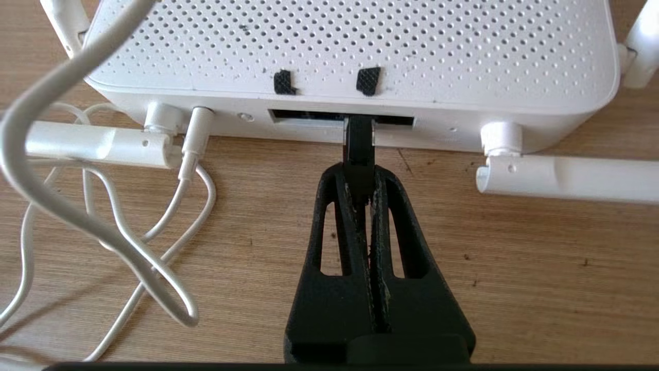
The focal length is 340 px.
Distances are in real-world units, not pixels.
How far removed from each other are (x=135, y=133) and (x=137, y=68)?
0.96 inches

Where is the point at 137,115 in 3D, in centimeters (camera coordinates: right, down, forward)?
(-8.5, -3.3, 14.7)

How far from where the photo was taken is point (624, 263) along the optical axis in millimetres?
127

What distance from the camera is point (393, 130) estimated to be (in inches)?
5.22

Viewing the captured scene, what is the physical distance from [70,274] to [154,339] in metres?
0.054

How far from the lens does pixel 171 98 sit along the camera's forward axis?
126 mm

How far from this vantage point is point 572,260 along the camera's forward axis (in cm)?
12.9

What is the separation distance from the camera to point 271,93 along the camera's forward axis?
11.8cm

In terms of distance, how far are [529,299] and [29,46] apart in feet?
0.965

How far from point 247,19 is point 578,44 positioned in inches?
4.63

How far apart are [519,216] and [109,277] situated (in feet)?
0.593

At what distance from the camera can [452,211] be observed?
0.466ft

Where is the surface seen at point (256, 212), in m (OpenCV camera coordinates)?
(-0.033, 0.010, 0.151)

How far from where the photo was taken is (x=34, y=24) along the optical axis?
0.203 m

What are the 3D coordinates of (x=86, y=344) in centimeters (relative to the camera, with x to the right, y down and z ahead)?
(-10.4, 6.6, 14.1)

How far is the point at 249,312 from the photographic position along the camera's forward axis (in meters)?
0.137

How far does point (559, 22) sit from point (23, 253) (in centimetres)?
24.0

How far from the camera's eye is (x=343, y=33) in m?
0.121
